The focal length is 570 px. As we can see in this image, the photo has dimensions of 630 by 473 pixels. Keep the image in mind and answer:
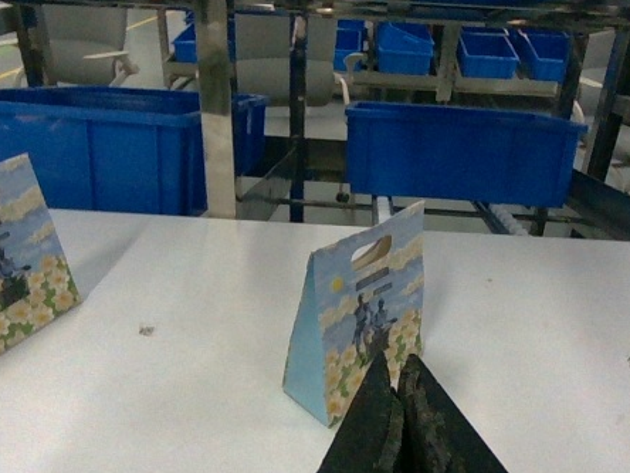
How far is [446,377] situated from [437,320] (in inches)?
3.28

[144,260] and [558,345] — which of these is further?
[144,260]

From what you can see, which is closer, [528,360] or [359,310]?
[359,310]

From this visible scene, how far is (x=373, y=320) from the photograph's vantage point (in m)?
0.46

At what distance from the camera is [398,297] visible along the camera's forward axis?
47.1 centimetres

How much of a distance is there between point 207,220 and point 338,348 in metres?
0.38

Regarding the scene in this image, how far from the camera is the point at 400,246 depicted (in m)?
0.46

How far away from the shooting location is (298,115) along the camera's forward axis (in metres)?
1.33

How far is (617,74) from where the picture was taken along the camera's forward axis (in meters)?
1.16

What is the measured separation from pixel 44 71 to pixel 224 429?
126.3 centimetres

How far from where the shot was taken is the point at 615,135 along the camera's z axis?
4.009 feet

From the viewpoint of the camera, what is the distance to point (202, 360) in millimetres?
522

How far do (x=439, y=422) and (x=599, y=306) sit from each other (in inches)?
23.86

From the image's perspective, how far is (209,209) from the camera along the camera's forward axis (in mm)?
763

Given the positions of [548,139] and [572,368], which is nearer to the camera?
[572,368]

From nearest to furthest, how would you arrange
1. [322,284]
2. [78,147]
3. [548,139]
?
1. [322,284]
2. [78,147]
3. [548,139]

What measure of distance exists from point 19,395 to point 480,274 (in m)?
0.47

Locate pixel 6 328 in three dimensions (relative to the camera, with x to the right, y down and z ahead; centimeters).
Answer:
(-27.6, 8.3, 52.6)

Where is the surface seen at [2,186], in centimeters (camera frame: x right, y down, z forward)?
(-27.1, -4.3, 51.0)

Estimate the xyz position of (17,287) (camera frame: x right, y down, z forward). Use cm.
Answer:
(-26.9, 4.7, 53.3)

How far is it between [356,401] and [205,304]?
0.53 m

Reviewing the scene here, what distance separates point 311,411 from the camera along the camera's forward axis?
462 millimetres

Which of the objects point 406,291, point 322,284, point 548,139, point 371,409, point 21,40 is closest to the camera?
point 371,409
